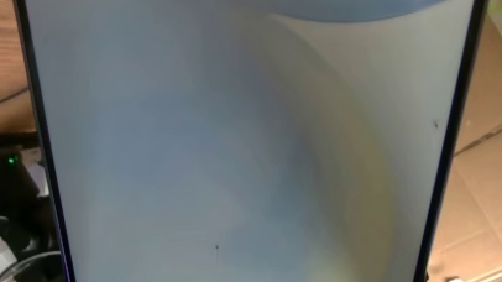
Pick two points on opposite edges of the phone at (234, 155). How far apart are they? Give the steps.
Actual size ~ 7.6 cm
Opposite edges: (45, 155), (450, 155)
Apparent size = 450 - 45 = 405 px
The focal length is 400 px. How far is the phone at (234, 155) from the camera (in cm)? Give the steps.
Distance from the camera = focal length * actual size / apparent size = 400 * 7.6 / 405 = 7.5 cm
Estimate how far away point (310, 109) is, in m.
0.07
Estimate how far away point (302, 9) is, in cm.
6.6
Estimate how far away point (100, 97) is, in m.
0.07
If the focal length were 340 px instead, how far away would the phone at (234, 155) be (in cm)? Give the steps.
Distance from the camera = focal length * actual size / apparent size = 340 * 7.6 / 405 = 6.4 cm
